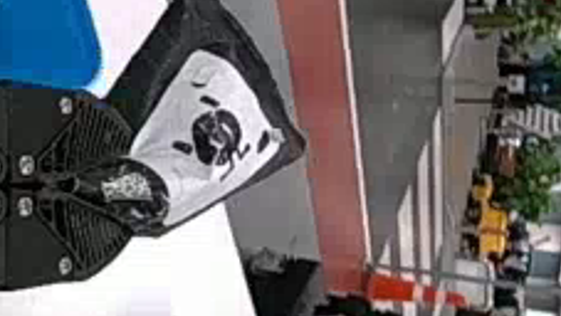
Seen from the camera, the point at (317, 220) lies at a depth of three hundred sixteen centimetres.
Of the point at (317, 267) and the point at (497, 154), the one sitting further away is the point at (497, 154).
The image puts the point at (270, 309) at a depth of two hundred four centimetres.
The point at (302, 272) lies at roughly two hundred eighteen centimetres from the camera.
Seen from the camera, the point at (394, 75) lies at a depth of four hundred sixty-seven centimetres.
From the lens, the point at (505, 144) is about one thousand one hundred twelve centimetres away.
